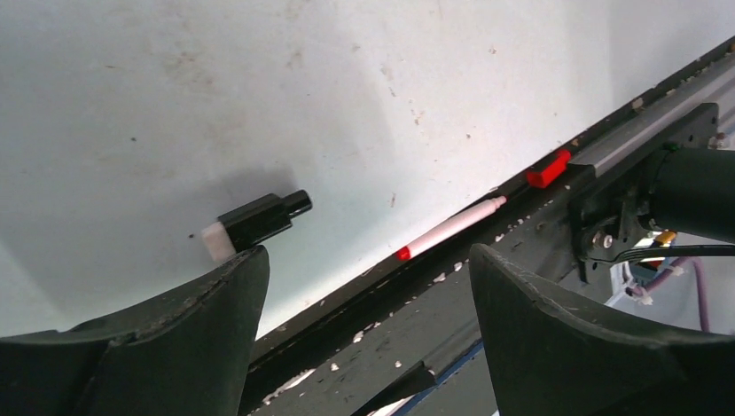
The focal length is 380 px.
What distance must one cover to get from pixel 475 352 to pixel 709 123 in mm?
288

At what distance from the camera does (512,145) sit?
0.214 m

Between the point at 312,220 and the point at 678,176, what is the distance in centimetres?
26.1

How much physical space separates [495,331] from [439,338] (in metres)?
0.101

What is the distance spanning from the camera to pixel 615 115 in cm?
29.4

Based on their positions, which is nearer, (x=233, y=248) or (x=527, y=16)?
(x=233, y=248)

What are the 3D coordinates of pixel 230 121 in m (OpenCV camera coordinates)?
(-0.049, -0.031, 0.136)

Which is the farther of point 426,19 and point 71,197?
point 426,19

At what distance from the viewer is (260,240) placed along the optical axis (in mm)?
147

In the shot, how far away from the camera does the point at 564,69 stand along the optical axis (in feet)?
0.735

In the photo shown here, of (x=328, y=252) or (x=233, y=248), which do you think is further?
(x=328, y=252)

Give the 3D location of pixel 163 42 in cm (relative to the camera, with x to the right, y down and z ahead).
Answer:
(-6.5, -5.3, 12.1)

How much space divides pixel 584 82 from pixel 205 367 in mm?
256

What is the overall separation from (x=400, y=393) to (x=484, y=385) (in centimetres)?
6.6

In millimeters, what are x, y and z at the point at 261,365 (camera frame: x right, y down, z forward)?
(-48, 72, 173)

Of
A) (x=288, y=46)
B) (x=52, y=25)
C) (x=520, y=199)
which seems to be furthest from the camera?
(x=520, y=199)

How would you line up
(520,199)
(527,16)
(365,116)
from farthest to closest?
(520,199) > (527,16) > (365,116)

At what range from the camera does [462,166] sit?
198 millimetres

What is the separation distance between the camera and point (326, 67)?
0.492ft

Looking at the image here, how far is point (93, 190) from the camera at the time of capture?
12.0 cm

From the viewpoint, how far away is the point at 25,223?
11.3 centimetres

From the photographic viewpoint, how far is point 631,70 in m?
0.261

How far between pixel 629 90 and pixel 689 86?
11.5 centimetres
